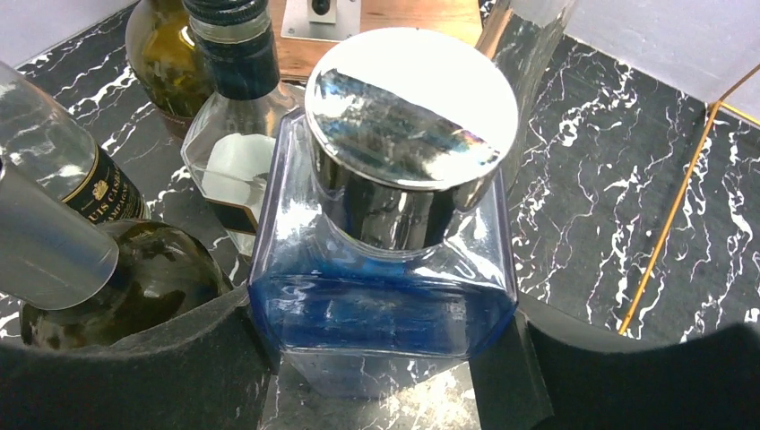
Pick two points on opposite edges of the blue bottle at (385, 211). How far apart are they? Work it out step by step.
Physical size: about 5.6 cm
Opposite edges: (262, 211), (507, 212)
Apparent size = sqrt((507 - 262)^2 + (212 - 211)^2) = 245 px
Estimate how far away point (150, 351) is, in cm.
6.7
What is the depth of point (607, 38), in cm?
54.6
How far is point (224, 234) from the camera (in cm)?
37.4
